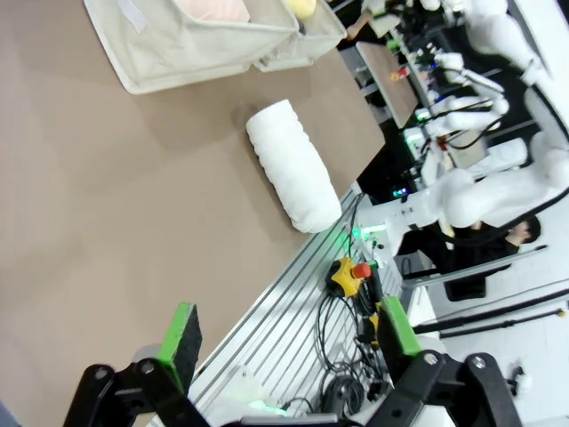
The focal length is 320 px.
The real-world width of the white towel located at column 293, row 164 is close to 89 millimeters.
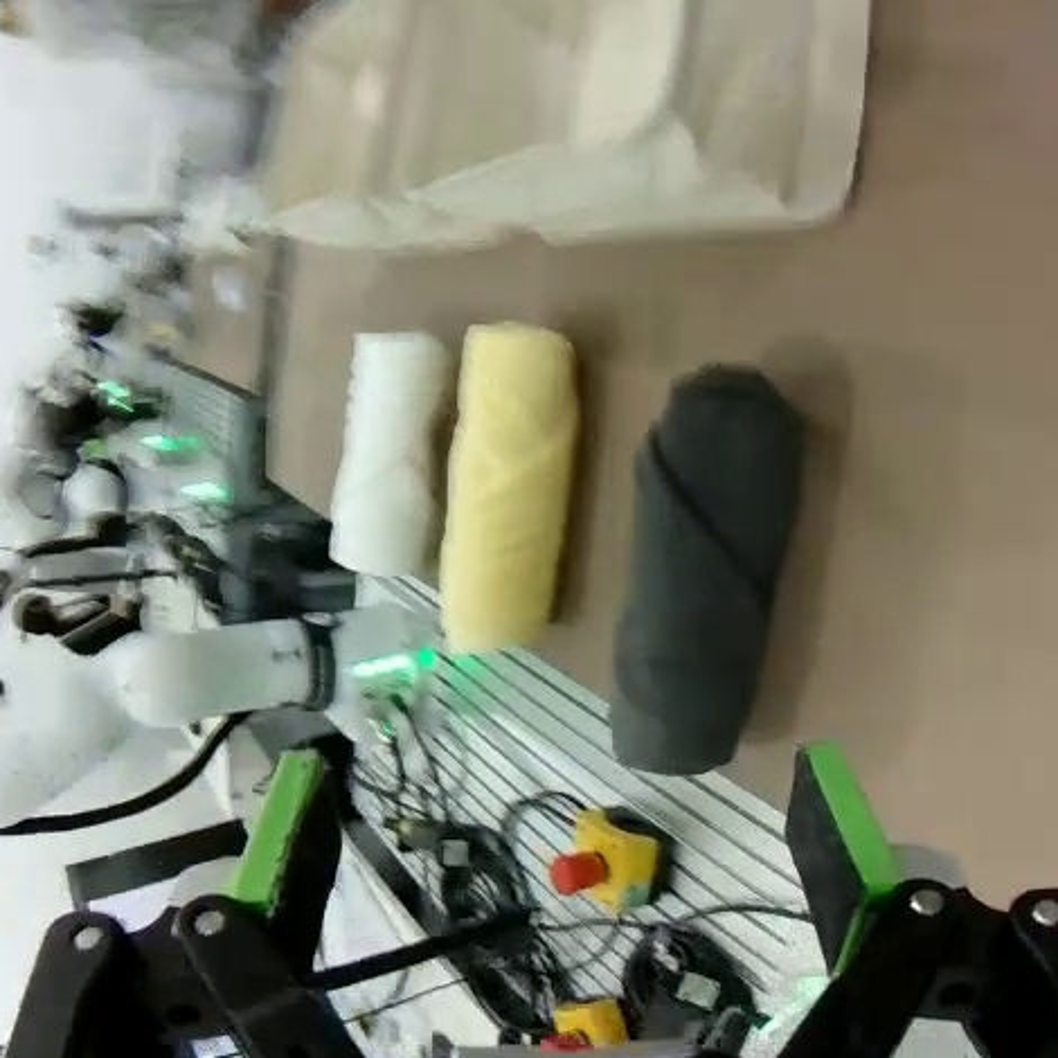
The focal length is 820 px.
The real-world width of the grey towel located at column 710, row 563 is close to 77 millimeters.
